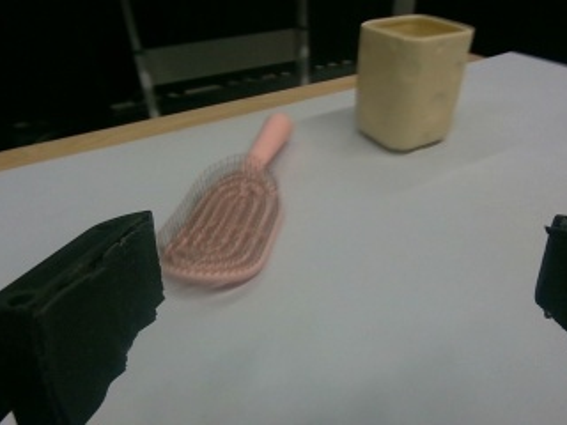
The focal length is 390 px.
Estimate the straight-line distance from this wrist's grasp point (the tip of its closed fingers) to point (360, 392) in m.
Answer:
0.119

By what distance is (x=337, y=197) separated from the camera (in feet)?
1.081

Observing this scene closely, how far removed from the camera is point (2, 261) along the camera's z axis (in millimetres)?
286

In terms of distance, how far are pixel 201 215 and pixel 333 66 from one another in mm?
2259

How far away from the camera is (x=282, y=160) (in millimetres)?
385

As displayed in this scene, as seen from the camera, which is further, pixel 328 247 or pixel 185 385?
pixel 328 247

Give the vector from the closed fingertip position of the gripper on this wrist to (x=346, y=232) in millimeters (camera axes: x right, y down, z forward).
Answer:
(30, 8, 180)

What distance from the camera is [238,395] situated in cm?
19.7

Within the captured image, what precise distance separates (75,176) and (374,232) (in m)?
0.283

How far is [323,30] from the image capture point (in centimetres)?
216.1

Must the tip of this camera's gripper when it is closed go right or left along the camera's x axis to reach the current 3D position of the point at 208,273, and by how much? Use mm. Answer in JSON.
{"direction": "left", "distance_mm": 65}

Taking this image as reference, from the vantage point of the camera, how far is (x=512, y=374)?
19.5 cm

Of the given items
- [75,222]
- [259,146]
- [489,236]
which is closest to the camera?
[489,236]

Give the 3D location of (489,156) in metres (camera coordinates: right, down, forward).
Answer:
(0.208, -0.056, 0.372)

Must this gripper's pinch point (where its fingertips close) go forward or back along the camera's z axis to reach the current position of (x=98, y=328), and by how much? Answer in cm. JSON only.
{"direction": "back", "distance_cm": 4.1}

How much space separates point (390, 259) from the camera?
26.7 cm

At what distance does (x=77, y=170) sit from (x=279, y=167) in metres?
0.195

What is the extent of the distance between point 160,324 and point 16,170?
0.262m

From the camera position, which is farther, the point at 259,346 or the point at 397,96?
the point at 397,96

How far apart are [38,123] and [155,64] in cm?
54.0

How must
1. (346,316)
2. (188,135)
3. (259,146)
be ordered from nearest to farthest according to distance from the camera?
(346,316)
(259,146)
(188,135)

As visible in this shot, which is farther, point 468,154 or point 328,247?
point 468,154

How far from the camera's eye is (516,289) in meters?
0.239

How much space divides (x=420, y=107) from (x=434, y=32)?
0.091 m

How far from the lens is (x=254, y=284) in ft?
0.842

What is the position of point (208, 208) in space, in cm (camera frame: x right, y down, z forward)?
(-5.8, -0.3, 30.7)

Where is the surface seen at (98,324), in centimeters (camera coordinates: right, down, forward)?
(-3.3, 2.0, 7.1)
